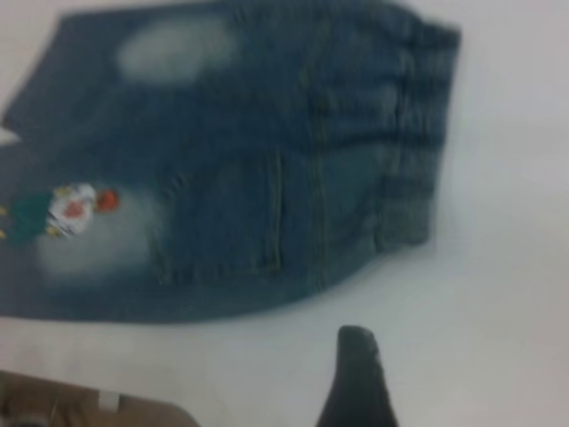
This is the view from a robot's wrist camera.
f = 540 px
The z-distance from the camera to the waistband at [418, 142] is 43.9 cm.
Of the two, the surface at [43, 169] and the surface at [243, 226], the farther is the surface at [43, 169].
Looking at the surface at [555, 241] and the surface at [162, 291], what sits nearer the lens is the surface at [555, 241].
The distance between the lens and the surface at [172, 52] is 58.3 cm.
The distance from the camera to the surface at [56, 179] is 56.4 cm.
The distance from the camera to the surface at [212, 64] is 55.5 cm.
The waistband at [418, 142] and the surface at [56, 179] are 36.5 cm apart.
